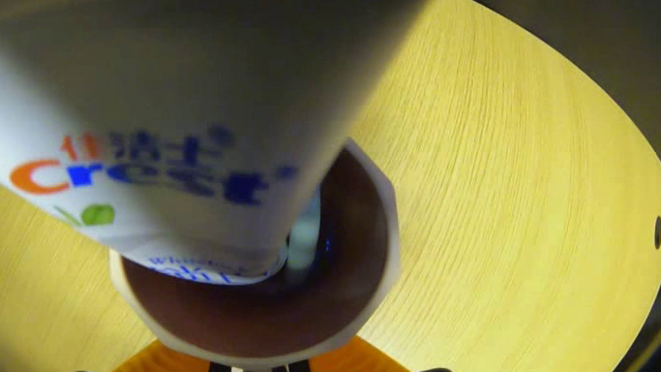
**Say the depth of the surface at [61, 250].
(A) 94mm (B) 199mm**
(B)

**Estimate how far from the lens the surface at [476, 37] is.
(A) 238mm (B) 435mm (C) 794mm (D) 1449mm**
(A)

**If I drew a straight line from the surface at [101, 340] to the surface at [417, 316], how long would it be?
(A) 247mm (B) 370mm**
(A)

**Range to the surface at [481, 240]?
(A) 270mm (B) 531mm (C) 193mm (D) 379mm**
(C)

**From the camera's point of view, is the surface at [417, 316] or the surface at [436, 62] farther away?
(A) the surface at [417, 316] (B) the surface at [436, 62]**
(B)

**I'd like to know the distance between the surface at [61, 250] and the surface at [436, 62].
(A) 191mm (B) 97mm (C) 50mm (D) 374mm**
(D)

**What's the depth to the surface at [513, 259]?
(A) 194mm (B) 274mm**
(A)

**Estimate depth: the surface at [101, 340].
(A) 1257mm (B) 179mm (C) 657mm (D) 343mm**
(B)

